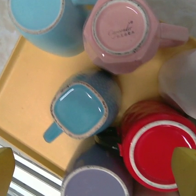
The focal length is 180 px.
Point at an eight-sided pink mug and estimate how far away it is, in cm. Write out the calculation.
Pixel: (121, 32)
Endpoints: (107, 70), (150, 9)
Size in the image = sqrt((150 - 107)^2 + (70 - 9)^2) = 75 px
True size ≈ 6.3 cm
Depth = focal length * true size / size in the image = 180 * 6.3 / 75 = 15.1 cm
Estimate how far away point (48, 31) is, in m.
0.167
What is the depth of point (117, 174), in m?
0.184
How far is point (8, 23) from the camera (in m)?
0.284
